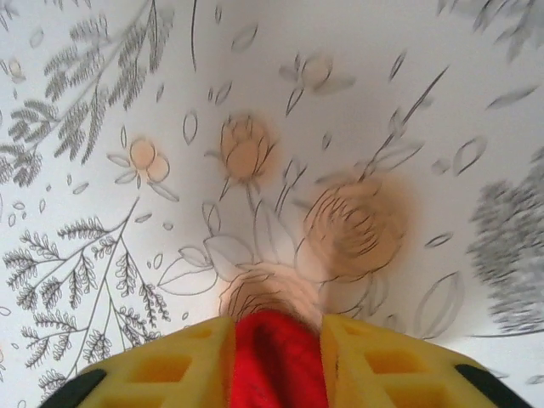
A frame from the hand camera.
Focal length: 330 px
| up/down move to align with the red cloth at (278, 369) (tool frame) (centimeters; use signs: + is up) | -1.8 |
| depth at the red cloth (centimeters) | 10.3 |
